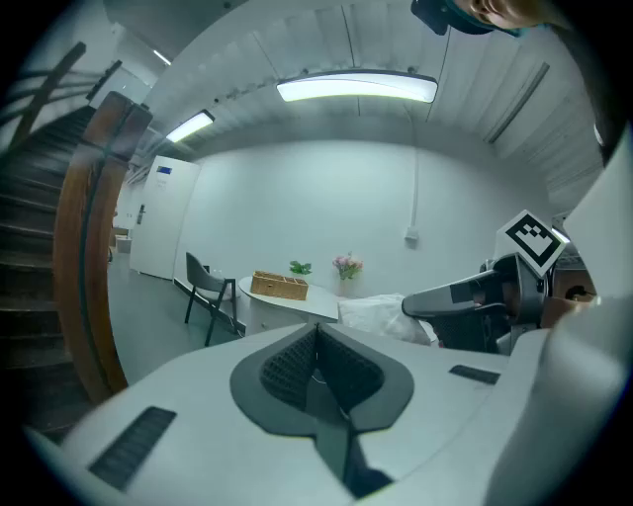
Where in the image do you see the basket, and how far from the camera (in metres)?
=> (278, 286), 0.8 m
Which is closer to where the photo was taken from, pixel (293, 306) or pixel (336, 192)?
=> Pixel (293, 306)
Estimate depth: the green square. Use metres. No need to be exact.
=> I can't answer that: there isn't a green square in the photo.
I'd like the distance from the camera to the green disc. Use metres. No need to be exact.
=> I don't see the green disc anywhere in the frame.
